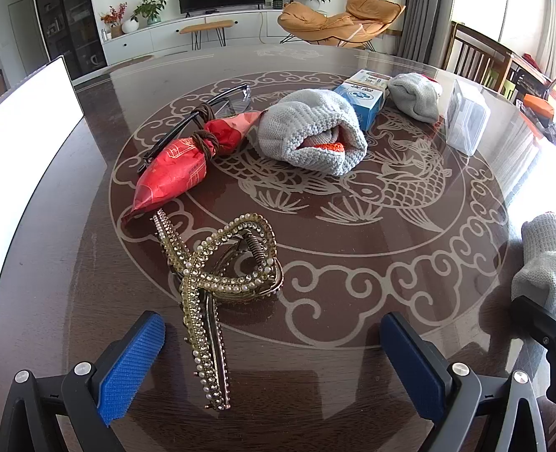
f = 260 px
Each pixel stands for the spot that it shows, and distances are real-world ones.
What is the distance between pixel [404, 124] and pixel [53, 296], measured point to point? Approximately 13.1in.
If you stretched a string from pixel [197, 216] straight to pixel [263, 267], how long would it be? Estimated: 2.7in.
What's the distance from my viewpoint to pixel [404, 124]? Maybe 9.1in.
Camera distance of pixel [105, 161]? Roughly 7.4in.
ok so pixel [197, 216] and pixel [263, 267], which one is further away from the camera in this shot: It would be pixel [197, 216].
